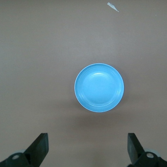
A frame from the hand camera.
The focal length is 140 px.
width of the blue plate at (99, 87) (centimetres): 19.7
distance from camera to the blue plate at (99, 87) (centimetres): 55.6
